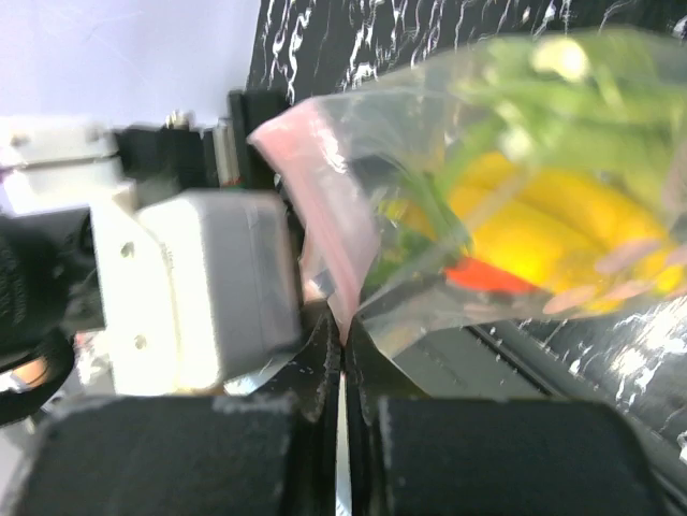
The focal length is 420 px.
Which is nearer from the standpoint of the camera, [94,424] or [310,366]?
[94,424]

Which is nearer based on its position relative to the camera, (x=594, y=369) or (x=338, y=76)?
(x=594, y=369)

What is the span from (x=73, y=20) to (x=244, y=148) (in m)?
0.594

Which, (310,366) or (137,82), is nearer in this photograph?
(310,366)

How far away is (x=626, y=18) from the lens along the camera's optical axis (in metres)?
0.322

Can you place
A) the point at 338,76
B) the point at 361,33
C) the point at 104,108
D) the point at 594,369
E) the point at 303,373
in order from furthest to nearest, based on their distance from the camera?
the point at 104,108 → the point at 338,76 → the point at 361,33 → the point at 594,369 → the point at 303,373

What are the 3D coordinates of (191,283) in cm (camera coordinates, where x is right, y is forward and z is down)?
(-3.3, 8.8, 0.4)

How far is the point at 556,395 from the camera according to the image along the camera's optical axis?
42.7 centimetres

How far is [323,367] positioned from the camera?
9.5cm

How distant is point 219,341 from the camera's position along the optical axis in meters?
0.086

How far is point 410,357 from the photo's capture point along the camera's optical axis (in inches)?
21.64

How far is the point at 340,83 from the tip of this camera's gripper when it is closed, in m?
0.469

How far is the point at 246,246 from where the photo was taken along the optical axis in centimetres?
9.1

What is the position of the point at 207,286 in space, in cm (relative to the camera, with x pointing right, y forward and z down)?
(-2.9, 8.7, 0.5)

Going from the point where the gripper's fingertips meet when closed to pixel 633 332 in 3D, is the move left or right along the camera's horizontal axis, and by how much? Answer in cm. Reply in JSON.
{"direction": "right", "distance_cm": 25.2}

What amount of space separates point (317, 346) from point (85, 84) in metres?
0.679

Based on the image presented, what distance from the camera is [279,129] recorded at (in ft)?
0.450

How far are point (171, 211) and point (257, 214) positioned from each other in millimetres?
18

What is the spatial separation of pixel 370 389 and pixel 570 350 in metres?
0.393

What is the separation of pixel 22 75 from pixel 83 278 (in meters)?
0.566

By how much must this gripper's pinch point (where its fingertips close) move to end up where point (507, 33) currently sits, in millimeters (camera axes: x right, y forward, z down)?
(149, 236, -231)

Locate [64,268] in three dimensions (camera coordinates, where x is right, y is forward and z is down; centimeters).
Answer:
(-10.7, 15.7, 0.2)

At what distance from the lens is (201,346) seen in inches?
3.42

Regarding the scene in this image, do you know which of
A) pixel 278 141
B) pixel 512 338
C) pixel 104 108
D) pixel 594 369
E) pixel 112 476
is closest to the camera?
pixel 112 476

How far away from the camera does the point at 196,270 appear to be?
0.088 metres

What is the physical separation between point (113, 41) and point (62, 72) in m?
0.081

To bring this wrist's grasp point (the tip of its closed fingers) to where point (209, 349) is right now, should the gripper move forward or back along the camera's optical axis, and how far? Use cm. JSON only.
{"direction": "back", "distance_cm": 6.3}
